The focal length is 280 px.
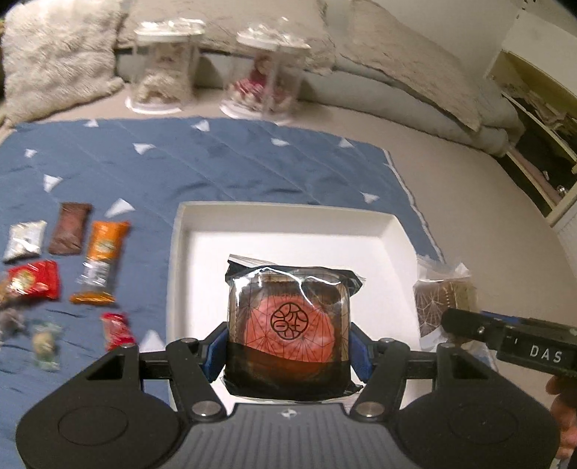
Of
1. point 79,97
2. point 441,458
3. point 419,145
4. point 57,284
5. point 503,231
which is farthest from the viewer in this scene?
point 419,145

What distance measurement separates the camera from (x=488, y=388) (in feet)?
0.176

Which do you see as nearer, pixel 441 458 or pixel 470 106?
pixel 441 458

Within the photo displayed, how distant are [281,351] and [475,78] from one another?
1.634 m

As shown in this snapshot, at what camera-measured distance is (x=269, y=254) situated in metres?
0.374

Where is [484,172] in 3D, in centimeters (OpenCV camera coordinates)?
(83.8, -29.3, 95.9)

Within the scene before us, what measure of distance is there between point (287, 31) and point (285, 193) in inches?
18.52

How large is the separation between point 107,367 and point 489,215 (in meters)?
0.937

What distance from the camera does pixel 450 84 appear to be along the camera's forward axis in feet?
2.921

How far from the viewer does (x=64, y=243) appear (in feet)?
0.954

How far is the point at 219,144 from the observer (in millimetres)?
513

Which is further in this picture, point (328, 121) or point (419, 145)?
point (419, 145)

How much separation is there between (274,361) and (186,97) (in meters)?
0.729

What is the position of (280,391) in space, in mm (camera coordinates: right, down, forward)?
(-4, 71, 112)

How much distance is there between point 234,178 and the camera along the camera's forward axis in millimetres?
458

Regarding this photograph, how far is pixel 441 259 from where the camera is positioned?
478mm

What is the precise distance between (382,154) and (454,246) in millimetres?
291

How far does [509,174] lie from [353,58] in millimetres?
1009

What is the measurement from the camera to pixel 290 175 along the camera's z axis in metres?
0.501

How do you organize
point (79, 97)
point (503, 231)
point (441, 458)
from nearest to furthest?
point (441, 458) < point (79, 97) < point (503, 231)

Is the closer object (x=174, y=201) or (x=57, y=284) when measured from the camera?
(x=57, y=284)

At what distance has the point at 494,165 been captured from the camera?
108.5cm

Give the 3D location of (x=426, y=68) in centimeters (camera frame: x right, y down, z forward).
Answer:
(53.8, -67.3, 85.6)
